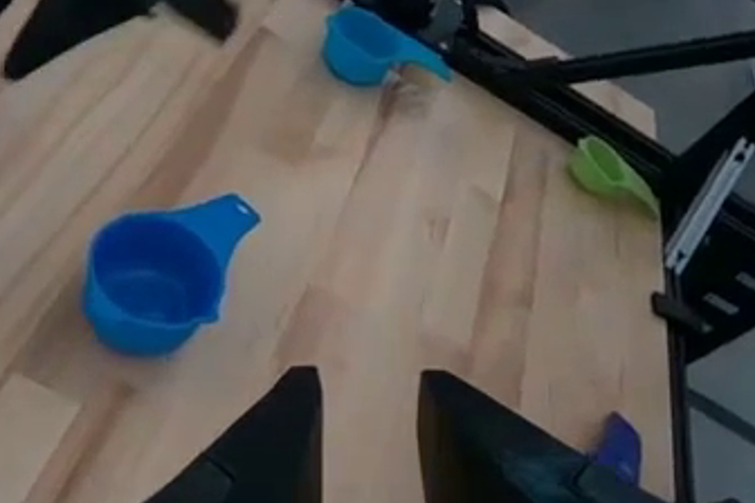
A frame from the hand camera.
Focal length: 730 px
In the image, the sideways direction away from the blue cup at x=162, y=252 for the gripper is right.
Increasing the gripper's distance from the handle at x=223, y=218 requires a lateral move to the right.
